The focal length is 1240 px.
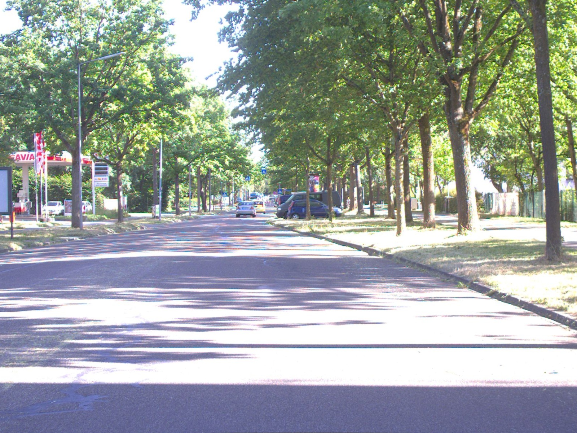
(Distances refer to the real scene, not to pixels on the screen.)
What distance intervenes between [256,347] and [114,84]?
2036 inches

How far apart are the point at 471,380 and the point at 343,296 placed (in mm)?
8641

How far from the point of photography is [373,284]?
21294mm

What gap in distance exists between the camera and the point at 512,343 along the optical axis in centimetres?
1276

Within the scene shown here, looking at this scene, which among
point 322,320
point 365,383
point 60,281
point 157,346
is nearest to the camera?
point 365,383

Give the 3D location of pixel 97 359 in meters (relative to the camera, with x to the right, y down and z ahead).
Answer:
(-1.80, 1.34, 11.69)

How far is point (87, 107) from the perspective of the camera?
207ft

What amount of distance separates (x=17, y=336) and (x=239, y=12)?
1015 inches

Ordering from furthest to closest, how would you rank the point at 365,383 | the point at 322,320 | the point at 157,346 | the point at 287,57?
the point at 287,57, the point at 322,320, the point at 157,346, the point at 365,383

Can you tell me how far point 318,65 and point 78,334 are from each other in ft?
85.0

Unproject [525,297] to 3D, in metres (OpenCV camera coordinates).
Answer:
(3.43, 1.17, 17.81)

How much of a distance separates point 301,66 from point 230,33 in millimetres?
3159

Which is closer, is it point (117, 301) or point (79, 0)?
point (117, 301)

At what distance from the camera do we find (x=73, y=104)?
62.6 metres

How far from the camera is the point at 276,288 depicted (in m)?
20.4

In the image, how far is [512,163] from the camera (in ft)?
234

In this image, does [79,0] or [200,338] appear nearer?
[200,338]

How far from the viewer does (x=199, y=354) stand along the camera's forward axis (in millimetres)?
11975

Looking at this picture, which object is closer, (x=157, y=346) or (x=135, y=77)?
(x=157, y=346)

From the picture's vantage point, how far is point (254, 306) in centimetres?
1722

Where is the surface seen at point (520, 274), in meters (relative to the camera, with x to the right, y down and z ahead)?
(4.02, 1.00, 21.43)

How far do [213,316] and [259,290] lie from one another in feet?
14.4

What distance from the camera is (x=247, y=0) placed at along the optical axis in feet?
122
